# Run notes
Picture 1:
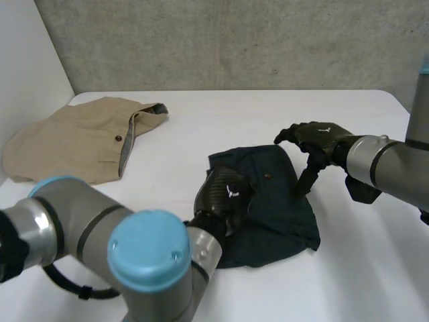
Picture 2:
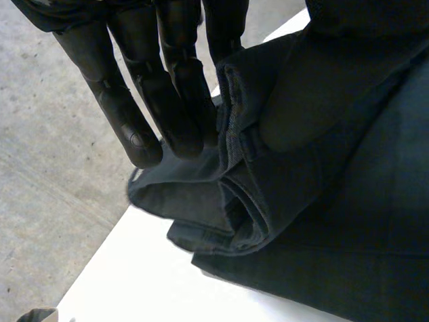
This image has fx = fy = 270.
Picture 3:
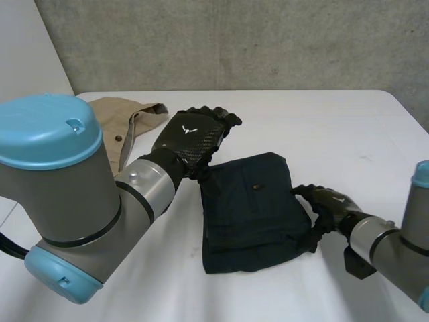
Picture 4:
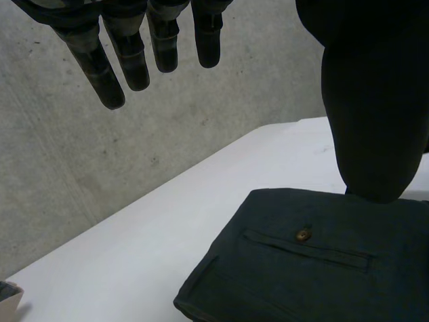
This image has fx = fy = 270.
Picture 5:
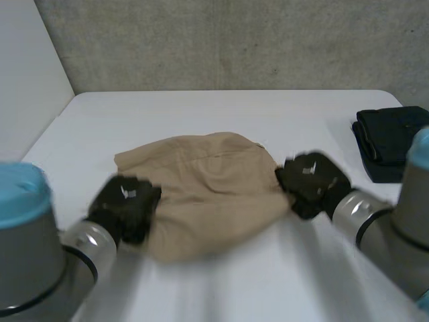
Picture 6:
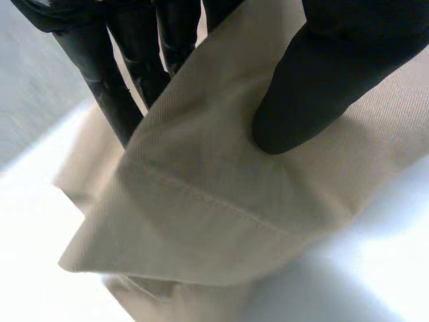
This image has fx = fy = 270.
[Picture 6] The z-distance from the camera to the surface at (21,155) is 64.0 cm.
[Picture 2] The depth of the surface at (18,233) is 55.8 cm.
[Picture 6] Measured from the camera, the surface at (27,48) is 59.1 cm away.
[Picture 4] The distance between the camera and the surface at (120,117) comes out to 69.0 cm.
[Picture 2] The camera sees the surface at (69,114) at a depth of 64.2 cm.
